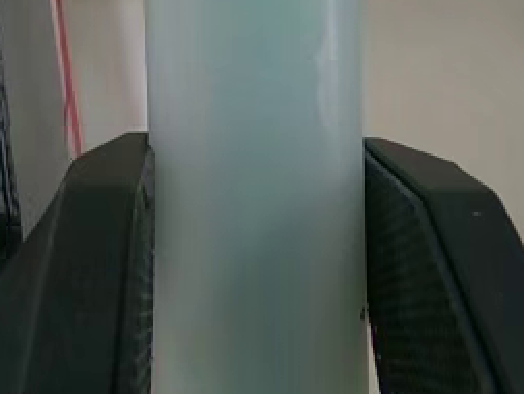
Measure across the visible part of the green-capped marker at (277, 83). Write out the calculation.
Real size ~ 2.4 cm
Edges: (150, 87), (359, 82)
Size in pixels = sqrt((359 - 150)**2 + (87 - 82)**2) = 209 px
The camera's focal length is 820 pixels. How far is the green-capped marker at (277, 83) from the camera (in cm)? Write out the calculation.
Distance from the camera = focal length * real size / size in pixels = 820 * 2.4 / 209 = 9.4 cm
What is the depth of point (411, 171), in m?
0.085
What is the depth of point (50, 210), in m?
0.078
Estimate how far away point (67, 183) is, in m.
0.084
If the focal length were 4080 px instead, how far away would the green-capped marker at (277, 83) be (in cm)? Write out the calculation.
Distance from the camera = focal length * real size / size in pixels = 4080 * 2.4 / 209 = 46.9 cm
